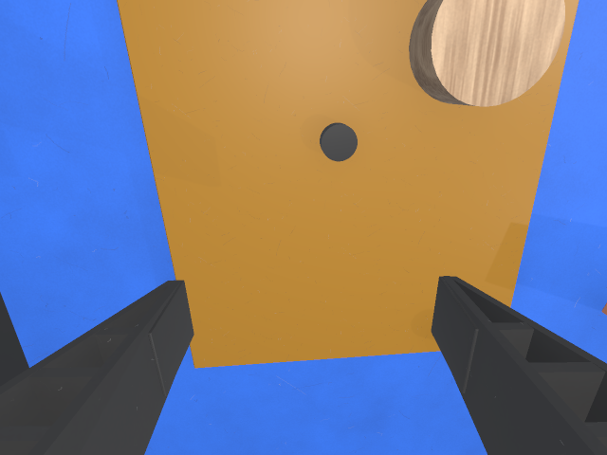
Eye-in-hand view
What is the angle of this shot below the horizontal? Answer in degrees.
68 degrees
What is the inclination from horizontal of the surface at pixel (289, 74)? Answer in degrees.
0 degrees
